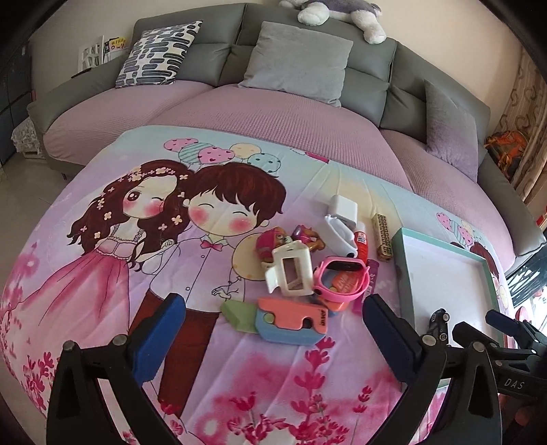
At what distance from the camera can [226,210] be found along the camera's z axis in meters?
0.269

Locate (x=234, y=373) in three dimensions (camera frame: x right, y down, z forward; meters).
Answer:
(-0.035, 0.125, 0.159)

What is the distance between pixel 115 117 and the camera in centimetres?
47.0

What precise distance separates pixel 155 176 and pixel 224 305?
0.225m

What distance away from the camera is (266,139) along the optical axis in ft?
1.417

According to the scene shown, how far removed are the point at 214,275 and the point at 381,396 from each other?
9.09 inches

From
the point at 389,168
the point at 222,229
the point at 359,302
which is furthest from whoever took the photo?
the point at 389,168

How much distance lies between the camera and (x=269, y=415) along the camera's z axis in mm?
137

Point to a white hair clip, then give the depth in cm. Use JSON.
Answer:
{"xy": [291, 270], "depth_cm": 20.9}

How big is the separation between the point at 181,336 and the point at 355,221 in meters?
0.254

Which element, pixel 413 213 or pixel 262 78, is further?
pixel 262 78

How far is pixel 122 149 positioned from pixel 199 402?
436 mm

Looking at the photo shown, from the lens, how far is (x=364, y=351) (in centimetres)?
18.9

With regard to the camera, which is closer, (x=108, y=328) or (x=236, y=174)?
(x=108, y=328)

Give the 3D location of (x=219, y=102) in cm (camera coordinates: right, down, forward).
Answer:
(-16.4, -41.1, 53.9)

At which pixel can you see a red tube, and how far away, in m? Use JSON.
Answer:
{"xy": [361, 244], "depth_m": 0.259}

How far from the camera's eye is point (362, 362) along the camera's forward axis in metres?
0.180

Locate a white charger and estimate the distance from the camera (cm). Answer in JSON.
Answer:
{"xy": [342, 207], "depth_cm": 28.2}

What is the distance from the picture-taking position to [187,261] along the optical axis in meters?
0.220

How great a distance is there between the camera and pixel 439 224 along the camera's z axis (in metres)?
0.354

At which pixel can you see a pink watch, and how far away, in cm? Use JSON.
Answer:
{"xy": [344, 279], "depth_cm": 22.2}
